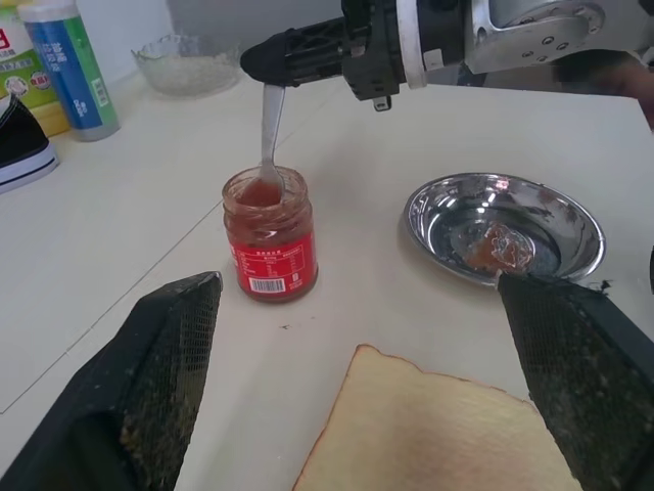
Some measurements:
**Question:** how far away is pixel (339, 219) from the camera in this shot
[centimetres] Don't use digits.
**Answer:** Thirty-five centimetres.

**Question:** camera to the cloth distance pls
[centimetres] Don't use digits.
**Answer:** Not in this picture.

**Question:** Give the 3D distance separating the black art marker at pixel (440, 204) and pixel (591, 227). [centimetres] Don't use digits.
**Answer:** Not in frame.

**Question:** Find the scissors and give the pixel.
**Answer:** No scissors in view.

